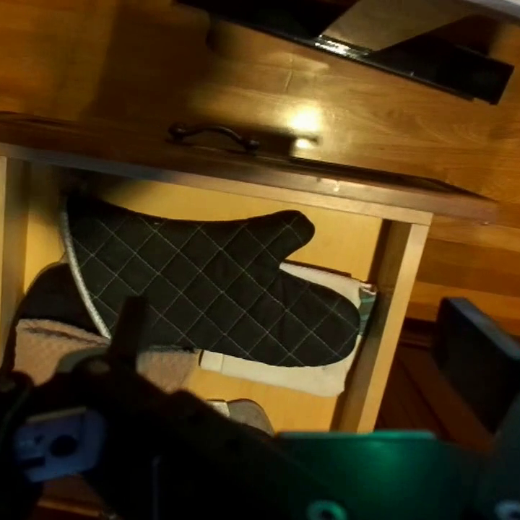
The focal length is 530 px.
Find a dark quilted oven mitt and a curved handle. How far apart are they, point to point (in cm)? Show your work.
Dark quilted oven mitt: at (233, 308), depth ≈ 58.1 cm
Curved handle: at (179, 131), depth ≈ 54.3 cm
Gap in the image plane ≈ 19.4 cm
Depth gap = 58.1 - 54.3 = 3.8 cm
Total distance = √(gap in the image plane² + depth gap²) = √(19.4² + 3.8²) = 19.8 cm
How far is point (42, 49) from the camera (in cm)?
111.7
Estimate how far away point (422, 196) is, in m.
0.473
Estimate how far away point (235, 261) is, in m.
0.572
